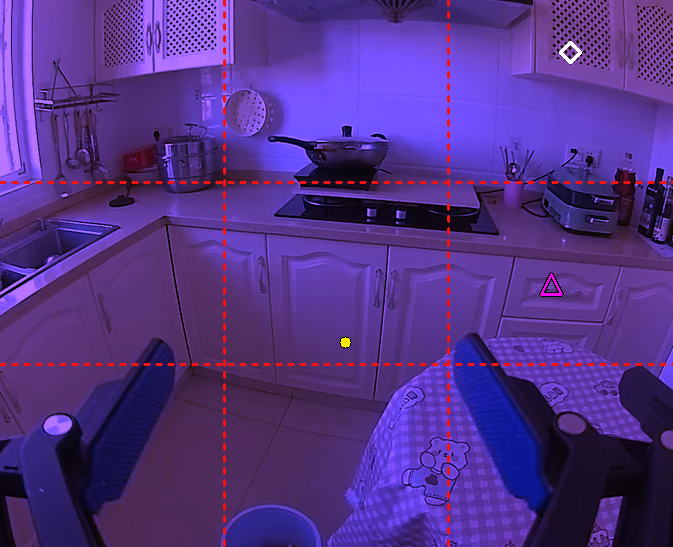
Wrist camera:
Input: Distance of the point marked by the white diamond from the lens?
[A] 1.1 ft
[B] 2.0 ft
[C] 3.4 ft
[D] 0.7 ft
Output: [C]
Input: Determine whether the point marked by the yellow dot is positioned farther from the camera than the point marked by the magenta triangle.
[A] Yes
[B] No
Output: [A]
